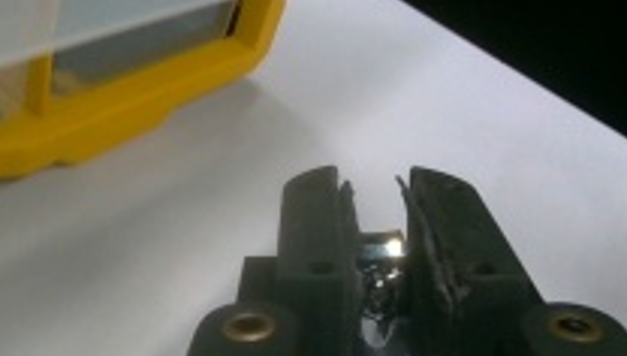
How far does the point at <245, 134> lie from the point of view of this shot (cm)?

32.2 cm

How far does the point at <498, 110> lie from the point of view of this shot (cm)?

43.6 cm

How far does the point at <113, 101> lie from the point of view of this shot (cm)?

26.8 cm

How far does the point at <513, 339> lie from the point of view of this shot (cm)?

7.1 cm

